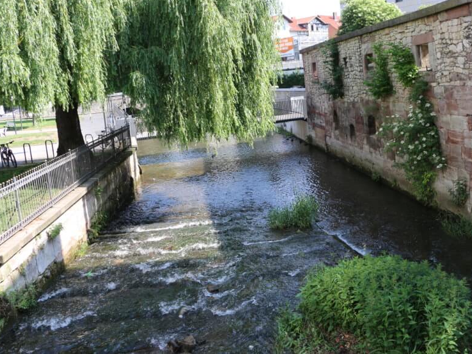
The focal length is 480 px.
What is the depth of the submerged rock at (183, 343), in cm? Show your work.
Edge pixels: (167, 344), (196, 344)
True span ≈ 40.5 cm
Apparent span = 196 - 167 = 29 px
Distance from the camera = focal length × true span / apparent span = 480 × 40.5 / 29 = 670.3 cm
